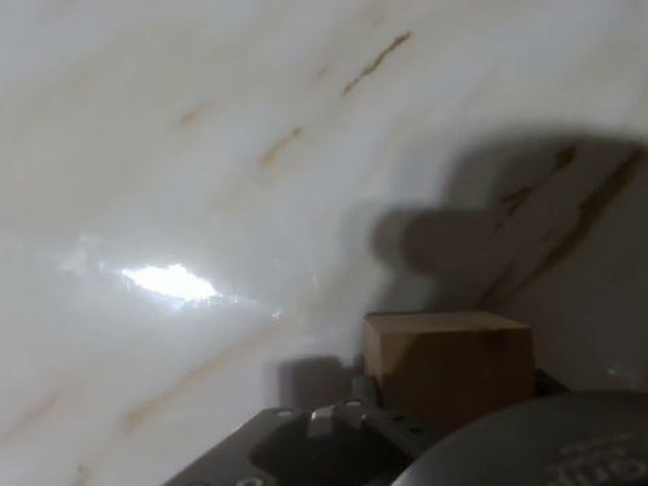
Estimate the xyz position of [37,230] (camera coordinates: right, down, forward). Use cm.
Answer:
(-10.9, -0.5, 23.6)

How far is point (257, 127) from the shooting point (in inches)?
9.63

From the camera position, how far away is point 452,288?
24.8 cm

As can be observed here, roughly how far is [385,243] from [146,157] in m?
0.100

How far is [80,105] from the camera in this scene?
239mm

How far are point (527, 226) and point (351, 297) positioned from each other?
7.9 cm

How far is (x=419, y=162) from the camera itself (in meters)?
0.249

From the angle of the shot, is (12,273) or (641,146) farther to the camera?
(641,146)

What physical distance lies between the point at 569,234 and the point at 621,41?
86mm

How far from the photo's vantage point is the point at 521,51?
0.254 metres

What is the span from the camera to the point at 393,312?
0.246m

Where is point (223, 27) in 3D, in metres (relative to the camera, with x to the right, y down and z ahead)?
(-0.040, -0.085, 0.245)

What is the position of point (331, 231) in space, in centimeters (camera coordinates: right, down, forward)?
(0.3, -0.5, 24.5)

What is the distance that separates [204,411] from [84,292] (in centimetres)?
6.5

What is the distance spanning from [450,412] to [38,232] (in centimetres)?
16.6

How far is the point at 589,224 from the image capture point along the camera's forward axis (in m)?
0.254

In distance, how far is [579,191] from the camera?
0.834 feet

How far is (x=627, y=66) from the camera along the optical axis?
0.846 feet

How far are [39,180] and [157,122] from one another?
49 millimetres
